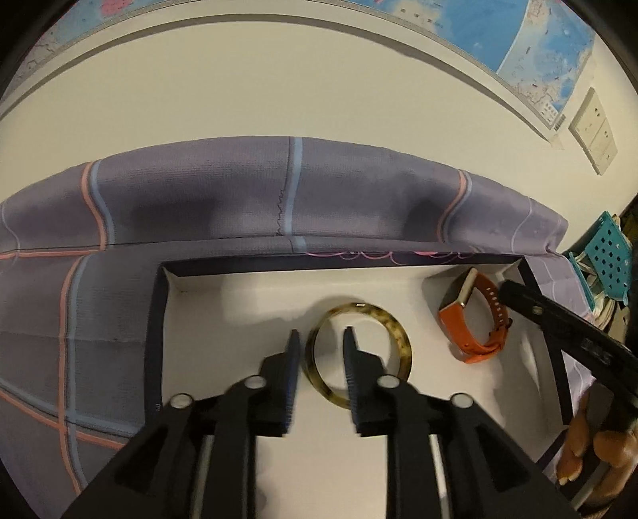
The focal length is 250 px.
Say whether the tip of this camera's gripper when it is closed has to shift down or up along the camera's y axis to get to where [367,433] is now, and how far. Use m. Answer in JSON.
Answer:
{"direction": "down", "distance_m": 0.017}

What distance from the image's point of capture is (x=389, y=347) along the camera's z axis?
13.9 centimetres

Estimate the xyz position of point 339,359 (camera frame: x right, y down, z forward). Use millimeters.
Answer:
(11, 47, 131)

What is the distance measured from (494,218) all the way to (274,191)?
26.6 cm

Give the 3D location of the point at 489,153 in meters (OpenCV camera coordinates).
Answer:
(0.184, -0.133, 0.193)

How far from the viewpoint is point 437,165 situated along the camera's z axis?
196mm

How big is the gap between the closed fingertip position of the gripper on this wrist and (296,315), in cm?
1.9

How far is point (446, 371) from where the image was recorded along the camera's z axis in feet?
0.457

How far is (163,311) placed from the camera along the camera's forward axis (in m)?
0.106

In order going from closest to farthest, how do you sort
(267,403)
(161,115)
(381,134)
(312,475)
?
(267,403) → (312,475) → (161,115) → (381,134)

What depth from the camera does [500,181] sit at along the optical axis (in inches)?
8.99

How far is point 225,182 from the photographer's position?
159 mm

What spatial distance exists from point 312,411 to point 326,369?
2.4cm

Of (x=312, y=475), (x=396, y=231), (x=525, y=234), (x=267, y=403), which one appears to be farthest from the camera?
(x=525, y=234)

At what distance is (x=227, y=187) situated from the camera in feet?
0.534

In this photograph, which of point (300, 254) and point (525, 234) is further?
point (525, 234)

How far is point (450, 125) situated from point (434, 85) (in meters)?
0.045

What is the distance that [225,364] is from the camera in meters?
0.117

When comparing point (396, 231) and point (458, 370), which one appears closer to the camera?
point (458, 370)

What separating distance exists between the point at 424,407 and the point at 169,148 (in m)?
0.210

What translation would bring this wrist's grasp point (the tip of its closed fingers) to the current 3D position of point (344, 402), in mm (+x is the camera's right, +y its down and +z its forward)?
(13, 33, -13)

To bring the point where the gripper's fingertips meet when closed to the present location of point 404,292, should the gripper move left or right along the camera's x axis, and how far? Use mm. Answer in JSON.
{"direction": "right", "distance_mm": 59}

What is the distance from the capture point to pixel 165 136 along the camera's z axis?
0.134 meters

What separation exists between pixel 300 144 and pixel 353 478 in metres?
0.217

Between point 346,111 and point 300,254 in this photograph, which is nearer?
point 300,254

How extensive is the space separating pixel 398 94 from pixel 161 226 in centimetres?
21.5

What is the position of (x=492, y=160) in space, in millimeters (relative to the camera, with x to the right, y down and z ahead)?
(194, -130, 201)
